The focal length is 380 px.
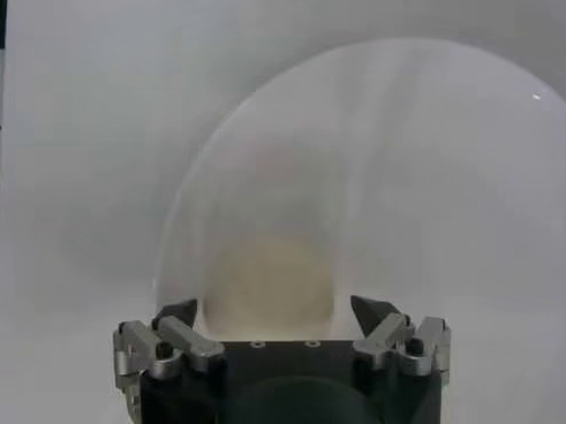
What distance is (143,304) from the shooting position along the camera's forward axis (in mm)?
234

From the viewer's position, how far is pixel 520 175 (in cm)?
25.9

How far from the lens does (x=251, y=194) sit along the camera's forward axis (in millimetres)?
231

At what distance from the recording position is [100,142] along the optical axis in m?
0.228

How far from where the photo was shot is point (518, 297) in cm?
26.9

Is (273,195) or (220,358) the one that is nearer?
(220,358)

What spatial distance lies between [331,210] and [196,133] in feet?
0.325

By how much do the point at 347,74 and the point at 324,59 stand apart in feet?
0.054

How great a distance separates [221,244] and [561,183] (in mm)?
222

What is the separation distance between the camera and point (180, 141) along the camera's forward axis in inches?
9.30

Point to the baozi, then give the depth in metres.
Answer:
[268, 271], 0.241 metres

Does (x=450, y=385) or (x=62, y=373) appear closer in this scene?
(x=62, y=373)

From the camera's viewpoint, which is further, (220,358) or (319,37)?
(319,37)

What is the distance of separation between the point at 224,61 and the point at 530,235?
0.234 metres

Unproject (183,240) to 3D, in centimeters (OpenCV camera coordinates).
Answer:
(-5.7, 1.6, 21.5)

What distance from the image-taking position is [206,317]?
9.12 inches

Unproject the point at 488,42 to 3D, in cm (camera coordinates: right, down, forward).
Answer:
(13.9, -11.5, 26.7)

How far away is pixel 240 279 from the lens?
0.237m
